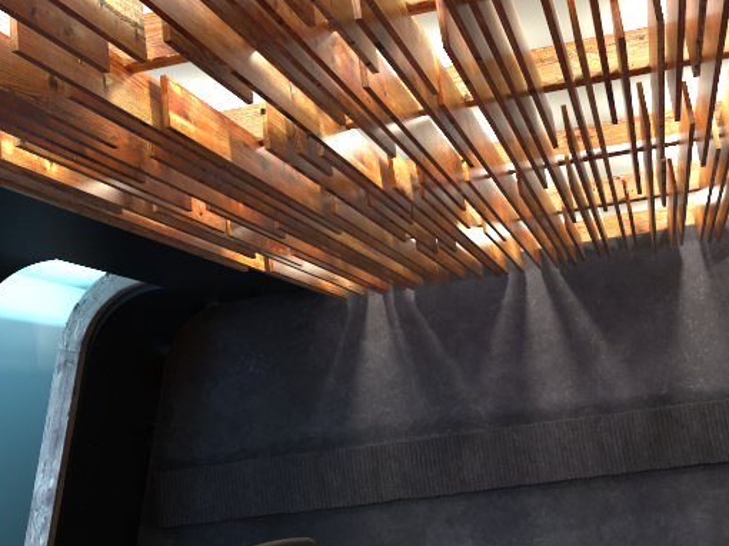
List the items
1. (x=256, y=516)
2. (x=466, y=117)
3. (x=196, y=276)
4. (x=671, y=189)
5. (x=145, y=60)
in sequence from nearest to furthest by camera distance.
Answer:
(x=145, y=60) < (x=466, y=117) < (x=671, y=189) < (x=196, y=276) < (x=256, y=516)

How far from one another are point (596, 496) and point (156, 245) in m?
4.30

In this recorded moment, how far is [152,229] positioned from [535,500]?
15.6 feet

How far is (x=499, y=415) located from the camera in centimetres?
1027

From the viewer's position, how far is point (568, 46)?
542 centimetres

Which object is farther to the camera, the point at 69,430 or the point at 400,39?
the point at 69,430

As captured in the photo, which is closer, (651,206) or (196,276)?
(651,206)

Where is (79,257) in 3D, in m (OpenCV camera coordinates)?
(-1.76, -0.09, 7.71)

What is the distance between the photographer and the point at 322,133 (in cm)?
514

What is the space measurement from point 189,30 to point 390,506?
7.25 metres

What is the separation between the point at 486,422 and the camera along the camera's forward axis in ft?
33.8

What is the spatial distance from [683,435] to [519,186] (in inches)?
149

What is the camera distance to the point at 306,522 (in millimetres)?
10529

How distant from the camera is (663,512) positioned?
9.92 meters

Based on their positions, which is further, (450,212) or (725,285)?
(725,285)

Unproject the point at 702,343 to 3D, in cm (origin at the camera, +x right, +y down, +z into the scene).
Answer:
(260, 52, 997)

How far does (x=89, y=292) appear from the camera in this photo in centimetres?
939

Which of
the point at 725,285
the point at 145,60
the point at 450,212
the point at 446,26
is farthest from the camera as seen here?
the point at 725,285

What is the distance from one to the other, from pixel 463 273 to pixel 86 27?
6750 millimetres

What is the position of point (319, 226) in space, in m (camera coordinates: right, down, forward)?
(-0.26, -0.27, 7.24)

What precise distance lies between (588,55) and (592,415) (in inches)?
204

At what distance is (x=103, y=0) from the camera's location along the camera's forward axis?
11.7 feet

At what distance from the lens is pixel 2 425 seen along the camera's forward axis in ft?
34.4
